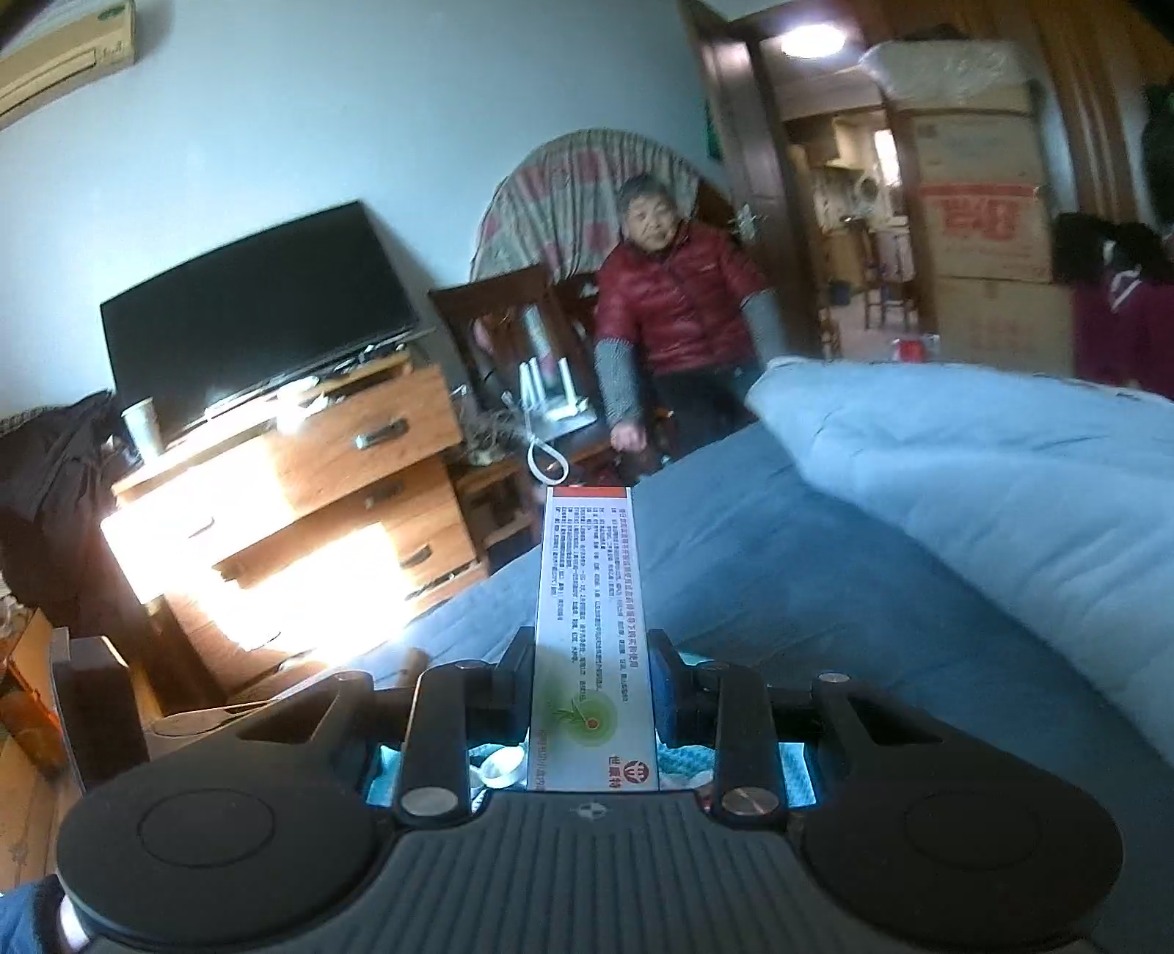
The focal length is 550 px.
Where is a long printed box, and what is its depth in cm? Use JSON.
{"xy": [591, 624], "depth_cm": 13.7}
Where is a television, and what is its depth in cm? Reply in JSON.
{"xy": [257, 309], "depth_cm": 123.6}
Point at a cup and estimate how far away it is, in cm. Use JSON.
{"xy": [144, 430], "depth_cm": 96.9}
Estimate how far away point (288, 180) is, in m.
1.281
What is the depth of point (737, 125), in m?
1.838
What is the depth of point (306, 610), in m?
1.230
